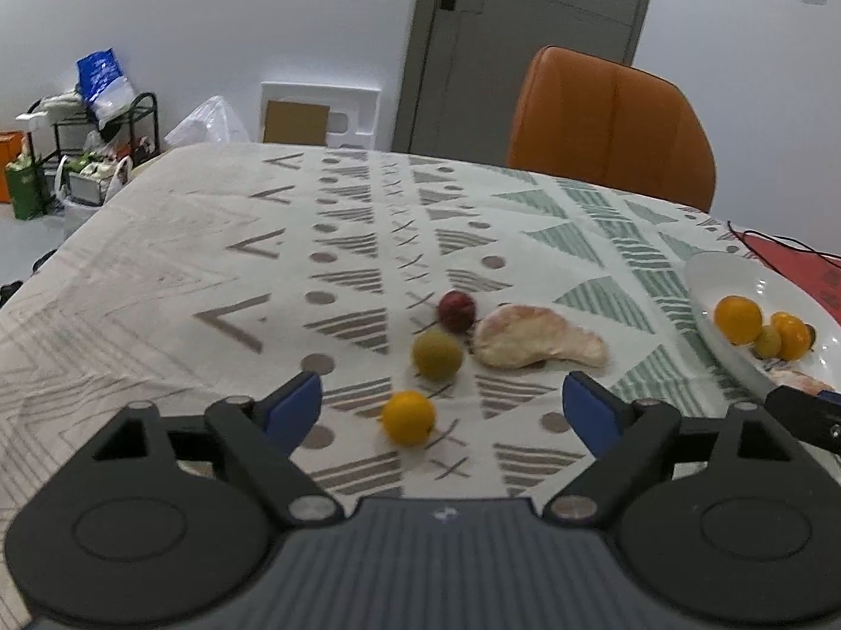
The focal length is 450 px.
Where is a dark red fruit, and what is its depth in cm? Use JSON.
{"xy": [457, 308], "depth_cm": 26.3}
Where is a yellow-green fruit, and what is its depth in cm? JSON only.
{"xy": [437, 354], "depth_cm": 23.1}
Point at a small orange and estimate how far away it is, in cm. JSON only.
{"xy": [737, 316], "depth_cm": 28.9}
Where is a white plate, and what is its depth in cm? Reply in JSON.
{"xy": [714, 275], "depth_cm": 34.3}
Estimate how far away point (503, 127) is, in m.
1.69
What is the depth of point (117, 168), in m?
1.18
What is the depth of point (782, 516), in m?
0.05
